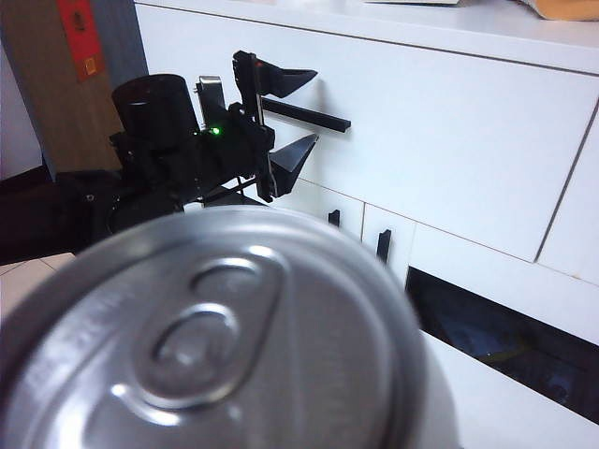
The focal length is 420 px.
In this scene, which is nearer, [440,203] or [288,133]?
[440,203]

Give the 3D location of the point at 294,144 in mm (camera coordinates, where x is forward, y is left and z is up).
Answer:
(519, 13, 96)

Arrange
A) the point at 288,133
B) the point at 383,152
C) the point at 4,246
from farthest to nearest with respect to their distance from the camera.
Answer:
the point at 288,133, the point at 383,152, the point at 4,246

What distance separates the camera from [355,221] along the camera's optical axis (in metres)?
0.571

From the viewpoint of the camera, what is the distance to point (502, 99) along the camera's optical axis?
1.264 feet

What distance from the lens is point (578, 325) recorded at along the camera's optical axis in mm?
445

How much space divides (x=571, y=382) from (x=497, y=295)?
0.127m

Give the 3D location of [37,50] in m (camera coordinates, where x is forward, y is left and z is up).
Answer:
(1.559, 0.977, 0.630)

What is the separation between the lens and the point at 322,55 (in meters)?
0.479

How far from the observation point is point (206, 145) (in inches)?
15.92

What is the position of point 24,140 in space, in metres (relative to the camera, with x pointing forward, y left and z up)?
(1.767, 1.158, 0.341)

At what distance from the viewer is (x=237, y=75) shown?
416 mm

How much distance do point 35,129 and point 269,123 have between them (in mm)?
1469

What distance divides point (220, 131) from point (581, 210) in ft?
1.134

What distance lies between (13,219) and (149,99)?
130 millimetres

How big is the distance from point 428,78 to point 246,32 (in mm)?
243

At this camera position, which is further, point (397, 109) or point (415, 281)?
point (415, 281)

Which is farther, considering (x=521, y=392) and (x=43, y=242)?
(x=521, y=392)

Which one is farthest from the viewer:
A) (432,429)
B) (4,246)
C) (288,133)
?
(288,133)

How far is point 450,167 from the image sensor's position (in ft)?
1.471

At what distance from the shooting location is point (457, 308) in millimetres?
535

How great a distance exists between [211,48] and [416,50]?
30.1cm

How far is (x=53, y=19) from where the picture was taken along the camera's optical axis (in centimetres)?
157.7
